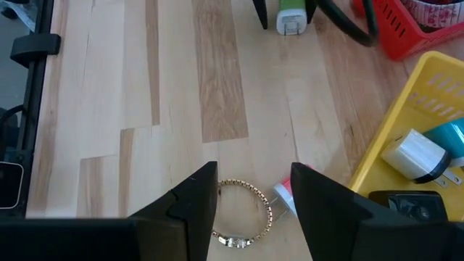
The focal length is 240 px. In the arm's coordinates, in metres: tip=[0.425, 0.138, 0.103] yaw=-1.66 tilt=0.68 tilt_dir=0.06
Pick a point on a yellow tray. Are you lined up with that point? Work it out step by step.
Yellow tray: at (428, 105)
Where the gripper would land if lowered straight down: (258, 189)
Gap right in the image: about 0.152 m
Gap up in the image: about 0.070 m
Image right, in the arm's axes = (cos(yaw), sin(yaw)) = (cos(-1.66), sin(-1.66)) = (-0.089, -0.996)
Image up, in the arm's axes = (-sin(yaw), cos(yaw)) = (0.996, -0.089)
Move = gap right * image right + gap up * image up = 0.152 * (-0.089, -0.996) + 0.070 * (0.996, -0.089) = (0.056, -0.158) m
New position = tip + move = (0.425, 0.138) + (0.056, -0.158) = (0.481, -0.020) m
Length of the move = sqrt(0.056^2 + (-0.158)^2) = 0.168 m
Lined up (within 0.02 m)? 0.168 >= 0.02, so no
